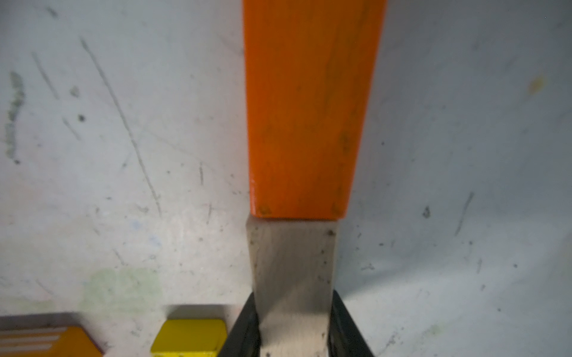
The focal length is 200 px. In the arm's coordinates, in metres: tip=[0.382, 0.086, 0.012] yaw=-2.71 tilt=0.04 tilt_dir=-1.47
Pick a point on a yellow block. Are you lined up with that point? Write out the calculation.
Yellow block: at (189, 337)
Where the gripper would land: (290, 299)
Error right in the image ≈ -0.047 m
Error up in the image ≈ -0.014 m
Image right, in the arm's axes = (cos(yaw), sin(yaw)) = (cos(-2.71), sin(-2.71)) = (-0.908, -0.418)
Image up, in the arm's axes = (-sin(yaw), cos(yaw)) = (0.418, -0.908)
Move = error right × image right + error up × image up = -0.047 × (-0.908, -0.418) + (-0.014) × (0.418, -0.908) = (0.037, 0.032) m
Goal = tip + move = (0.382, 0.086) + (0.037, 0.032) = (0.419, 0.118) m
Distance to move = √(0.037² + 0.032²) = 0.049 m
Lined up (within 0.02 m)? 0.049 ≥ 0.02, so no
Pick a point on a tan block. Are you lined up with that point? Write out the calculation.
Tan block: at (293, 272)
Where the gripper would land: (290, 299)
Error right in the image ≈ 0.001 m
Error up in the image ≈ 0.031 m
Image right, in the arm's axes = (cos(yaw), sin(yaw)) = (cos(-2.71), sin(-2.71)) = (-0.908, -0.418)
Image up, in the arm's axes = (-sin(yaw), cos(yaw)) = (0.418, -0.908)
Move = error right × image right + error up × image up = 0.001 × (-0.908, -0.418) + 0.031 × (0.418, -0.908) = (0.012, -0.029) m
Goal = tip + move = (0.382, 0.086) + (0.012, -0.029) = (0.394, 0.057) m
Distance to move = √(0.012² + (-0.029)²) = 0.031 m
Lined up (within 0.02 m)? 0.031 ≥ 0.02, so no
